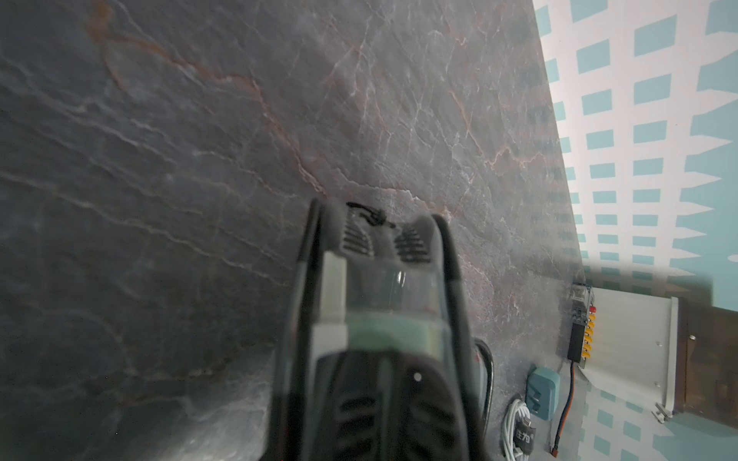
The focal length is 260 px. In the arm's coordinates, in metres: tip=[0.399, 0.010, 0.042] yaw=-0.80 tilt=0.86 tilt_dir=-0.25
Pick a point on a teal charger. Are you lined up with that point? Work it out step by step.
Teal charger: pixel (544, 380)
Spot straight below the gripper: (328, 341)
Error right in the picture ≈ 0.293 m
Error up in the picture ≈ -0.140 m
Picture right, in the arm's axes = (cos(yaw), sin(yaw)) = (cos(-0.80), sin(-0.80)) = (0.697, -0.717)
Picture up, in the arm's axes = (-sin(yaw), cos(yaw)) = (0.717, 0.697)
Move = error right × picture right + error up × picture up = 0.293 × (0.697, -0.717) + (-0.140) × (0.717, 0.697) = (0.104, -0.308) m
Target = tip + move = (0.399, 0.010) + (0.104, -0.308) = (0.503, -0.298) m
Length of the move = √(0.104² + (-0.308)²) = 0.325 m
Lined up (within 0.02 m)? 0.325 ≥ 0.02, so no
